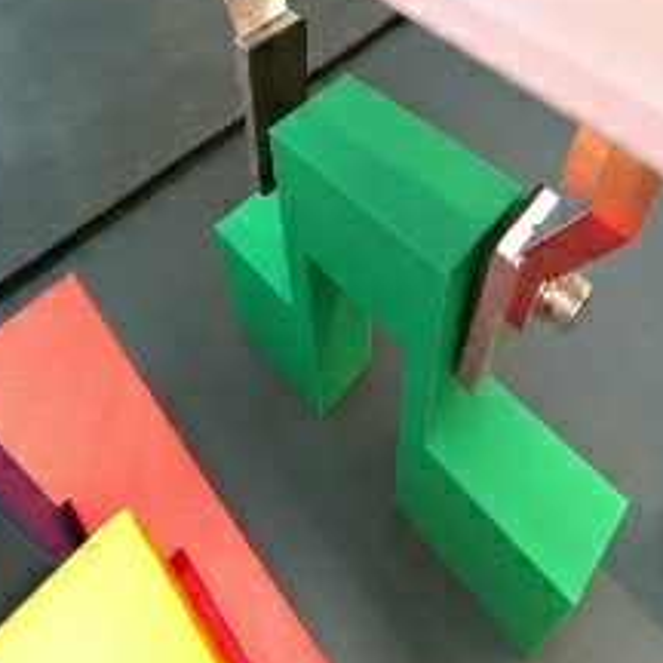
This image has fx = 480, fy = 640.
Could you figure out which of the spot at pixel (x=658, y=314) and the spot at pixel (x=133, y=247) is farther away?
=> The spot at pixel (x=133, y=247).
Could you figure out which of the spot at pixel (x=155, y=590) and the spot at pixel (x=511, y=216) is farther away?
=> The spot at pixel (x=511, y=216).
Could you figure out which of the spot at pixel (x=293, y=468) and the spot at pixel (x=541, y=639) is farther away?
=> The spot at pixel (x=293, y=468).
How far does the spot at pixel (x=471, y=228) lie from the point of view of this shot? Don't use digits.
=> Eleven centimetres.
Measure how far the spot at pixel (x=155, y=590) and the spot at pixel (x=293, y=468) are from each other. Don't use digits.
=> Ten centimetres.
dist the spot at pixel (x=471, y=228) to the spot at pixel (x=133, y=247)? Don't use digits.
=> Twenty-one centimetres.
